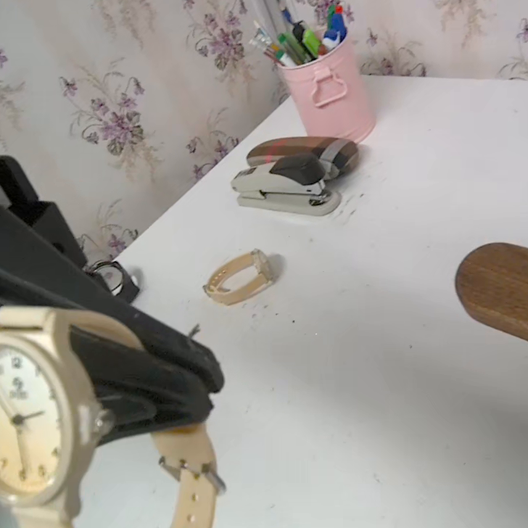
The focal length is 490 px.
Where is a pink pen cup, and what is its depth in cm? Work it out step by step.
Position in the image: (328, 94)
Endpoints: (299, 112), (364, 85)
Size in pixels = sqrt((364 - 299)**2 + (112 - 85)**2) = 70 px
Physical size ~ 8.5 cm
Distance from the camera = focal length * physical size / size in pixels = 490 * 8.5 / 70 = 59.5 cm
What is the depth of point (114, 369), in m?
0.115
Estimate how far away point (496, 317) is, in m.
0.293
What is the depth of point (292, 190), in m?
0.567
